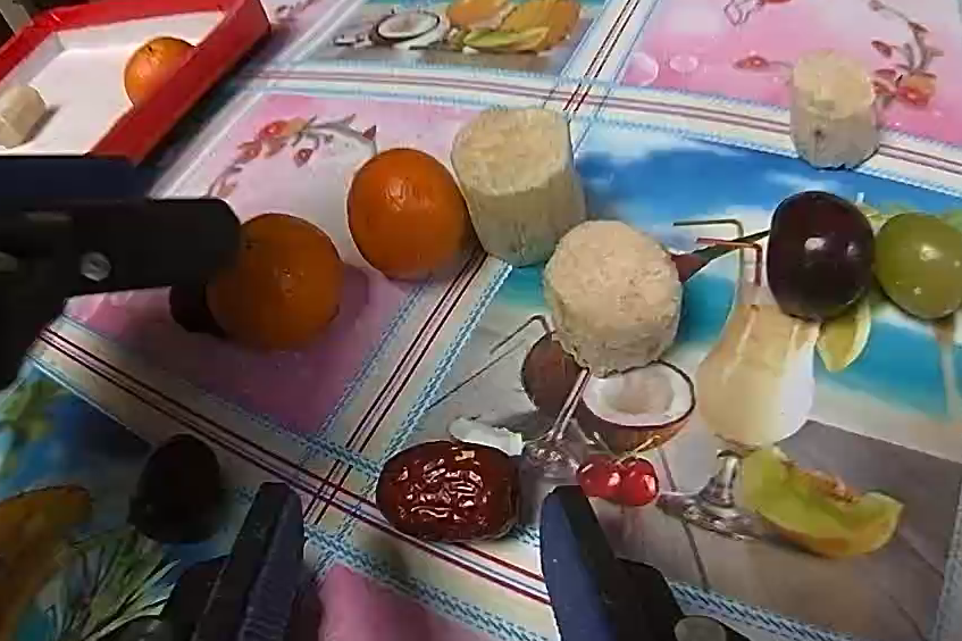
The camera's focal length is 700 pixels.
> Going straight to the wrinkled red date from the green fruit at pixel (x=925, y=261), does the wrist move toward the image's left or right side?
left
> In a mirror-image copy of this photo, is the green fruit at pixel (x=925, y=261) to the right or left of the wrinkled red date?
left
